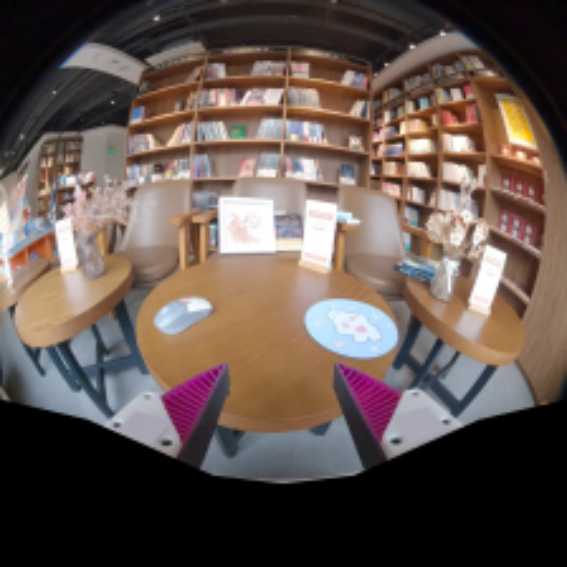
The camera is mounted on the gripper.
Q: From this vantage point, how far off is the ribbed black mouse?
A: I don't see a ribbed black mouse.
Q: what depth is the point at [340, 294] at
A: The camera sees the point at [340, 294] at a depth of 56.5 centimetres.
Q: What's the depth to the round patterned mat?
A: The round patterned mat lies at roughly 44.0 centimetres from the camera.
